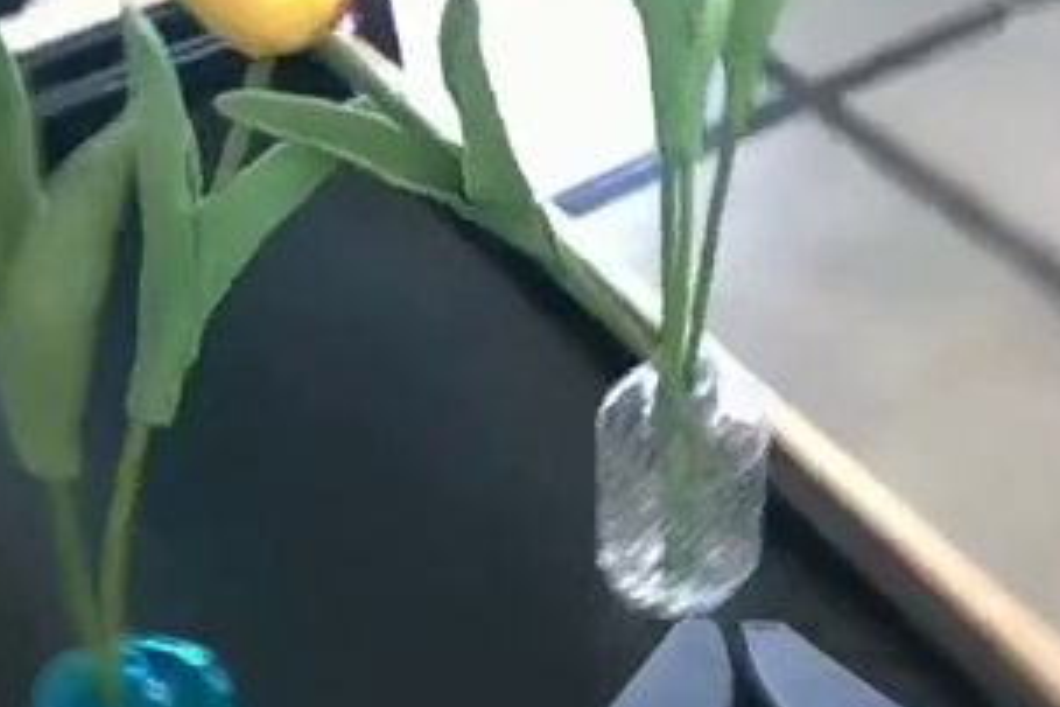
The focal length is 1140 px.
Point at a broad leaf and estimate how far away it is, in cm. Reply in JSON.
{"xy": [173, 288], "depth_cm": 27.1}
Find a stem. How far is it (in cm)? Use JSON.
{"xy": [141, 432], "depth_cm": 28.4}
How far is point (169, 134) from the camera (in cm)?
26.5
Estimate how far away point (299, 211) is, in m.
0.608
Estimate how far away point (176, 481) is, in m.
0.499
